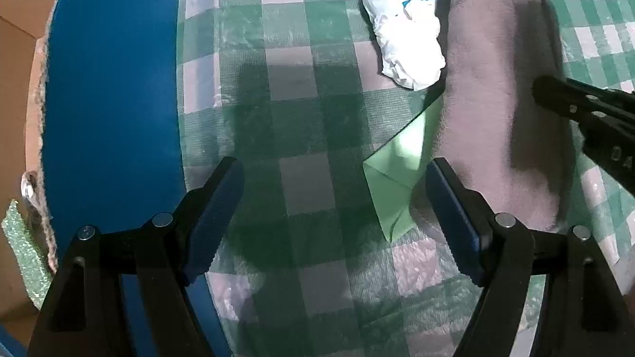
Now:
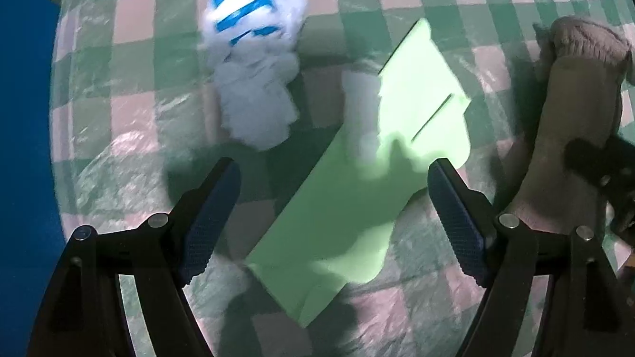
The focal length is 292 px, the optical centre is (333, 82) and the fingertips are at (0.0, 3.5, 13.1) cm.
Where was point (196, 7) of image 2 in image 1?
out of view
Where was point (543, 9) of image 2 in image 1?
[585, 4]
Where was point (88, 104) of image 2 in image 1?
[238, 55]
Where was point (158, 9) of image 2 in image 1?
out of view
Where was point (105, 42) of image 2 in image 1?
[253, 1]
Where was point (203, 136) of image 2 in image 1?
[358, 84]
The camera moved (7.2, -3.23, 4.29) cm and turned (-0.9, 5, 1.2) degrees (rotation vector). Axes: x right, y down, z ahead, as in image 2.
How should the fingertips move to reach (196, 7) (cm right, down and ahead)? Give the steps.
In image 1: out of view, so can't triangulate
Depth by eye ≈ 16.6 cm
Right of the camera ≈ -8.7 cm
Down from the camera ≈ -4.8 cm
From the fingertips = (right, down, depth) - fingertips = (-8.7, -4.8, 16.6) - (0.0, 3.5, 13.1) = (-8.7, -8.3, 3.5) cm
Between the fingers? no
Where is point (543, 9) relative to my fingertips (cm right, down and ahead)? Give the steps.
In image 1: (585, 4)
Lens distortion: too large to triangulate
Depth by eye ≈ 20.7 cm
Right of the camera ≈ 19.1 cm
Down from the camera ≈ -6.6 cm
From the fingertips = (right, down, depth) - fingertips = (19.1, -6.6, 20.7) - (0.0, 3.5, 13.1) = (19.1, -10.1, 7.6) cm
Between the fingers? no
